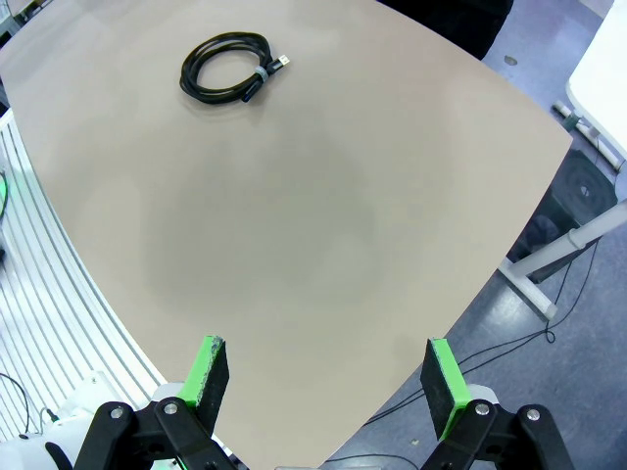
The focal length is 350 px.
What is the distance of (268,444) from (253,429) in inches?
0.87

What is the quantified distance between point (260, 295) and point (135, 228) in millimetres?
179

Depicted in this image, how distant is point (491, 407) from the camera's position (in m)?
0.086

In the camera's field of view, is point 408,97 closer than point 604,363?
Yes

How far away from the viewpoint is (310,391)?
1.092 feet

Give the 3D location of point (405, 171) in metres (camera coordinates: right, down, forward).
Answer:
(0.105, -0.082, 0.397)

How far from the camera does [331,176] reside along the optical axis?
0.399m

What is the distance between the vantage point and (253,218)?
388 mm

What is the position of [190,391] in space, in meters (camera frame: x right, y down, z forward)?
(-0.039, 0.046, 0.099)

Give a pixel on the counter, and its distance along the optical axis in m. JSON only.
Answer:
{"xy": [294, 224], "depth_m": 0.384}

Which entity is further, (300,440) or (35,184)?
(35,184)

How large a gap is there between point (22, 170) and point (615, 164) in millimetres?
2381

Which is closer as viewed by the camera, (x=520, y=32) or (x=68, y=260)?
(x=68, y=260)

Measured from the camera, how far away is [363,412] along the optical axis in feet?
1.063

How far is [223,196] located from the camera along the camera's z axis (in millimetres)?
398

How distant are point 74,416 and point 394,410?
1.045 meters

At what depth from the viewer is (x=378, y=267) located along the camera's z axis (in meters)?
0.366

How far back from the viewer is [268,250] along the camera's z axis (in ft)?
1.236
